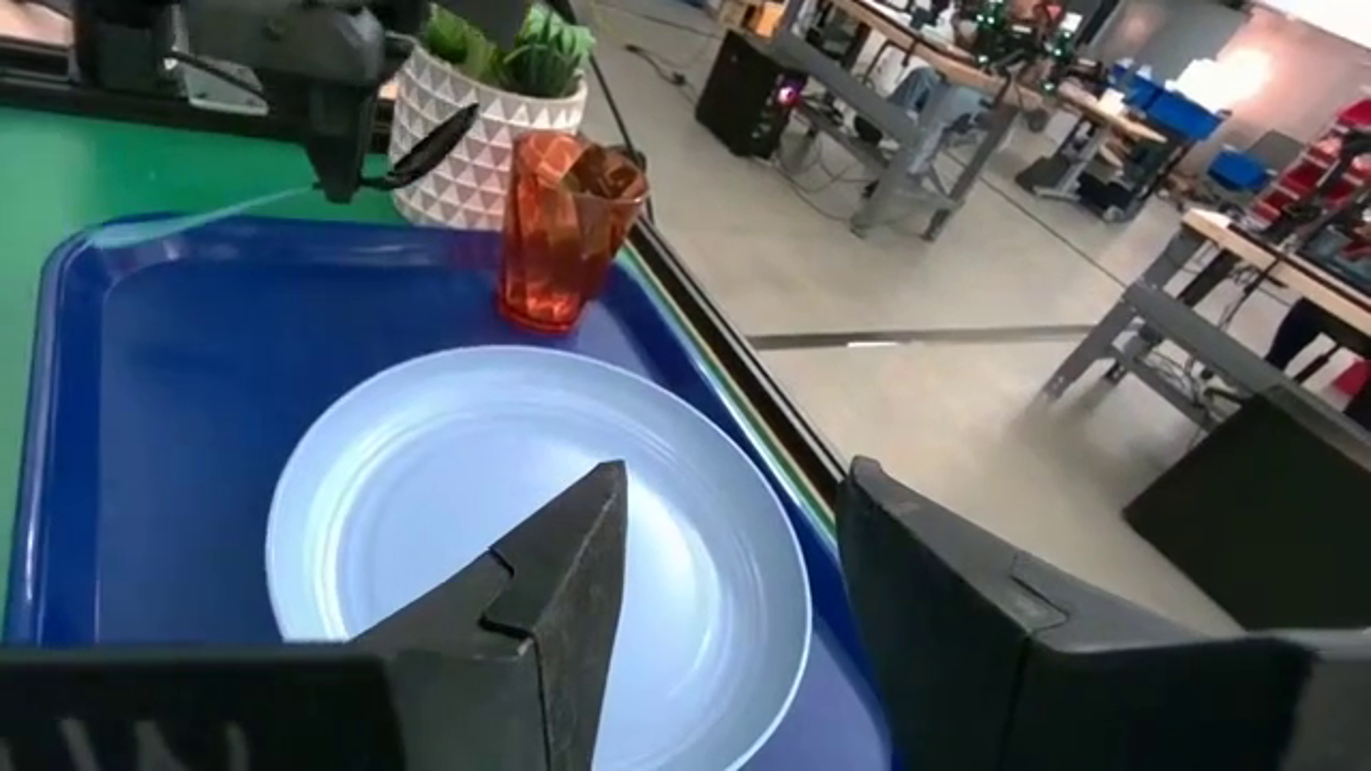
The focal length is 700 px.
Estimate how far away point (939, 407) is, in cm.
233.9
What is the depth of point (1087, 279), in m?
4.133
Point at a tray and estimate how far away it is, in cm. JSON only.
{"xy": [217, 328], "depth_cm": 37.8}
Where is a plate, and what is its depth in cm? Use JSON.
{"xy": [450, 446], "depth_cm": 36.8}
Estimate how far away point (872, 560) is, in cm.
8.9
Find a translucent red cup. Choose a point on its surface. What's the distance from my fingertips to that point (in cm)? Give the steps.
Where the fingertips would meet: at (751, 498), depth ≈ 10.9 cm
Translucent red cup: at (549, 204), depth ≈ 42.9 cm
Forward = object depth - fingertip depth = 42.9 - 10.9 = 32.0 cm
Right of the fingertips ≈ -9.3 cm
Down from the fingertips ≈ -12.7 cm
Straight-line distance = √(forward² + right² + down²) = √(32.0² + (-9.3)² + (-12.7)²) = 35.7 cm
